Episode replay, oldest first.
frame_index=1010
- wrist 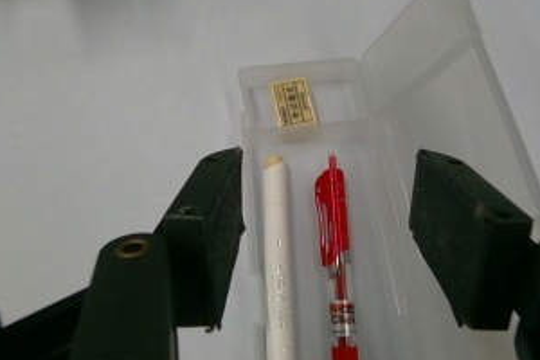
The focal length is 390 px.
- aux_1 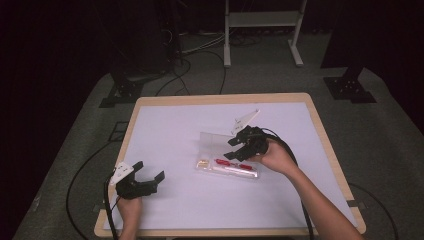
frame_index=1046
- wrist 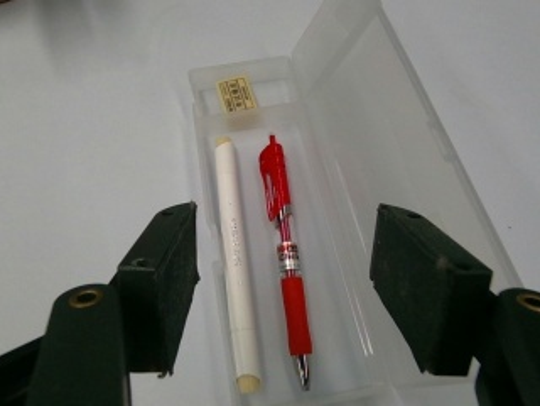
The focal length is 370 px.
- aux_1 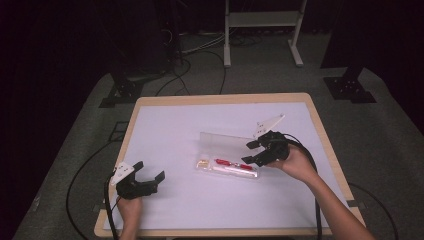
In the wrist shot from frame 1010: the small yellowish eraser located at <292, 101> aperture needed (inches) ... 0.9
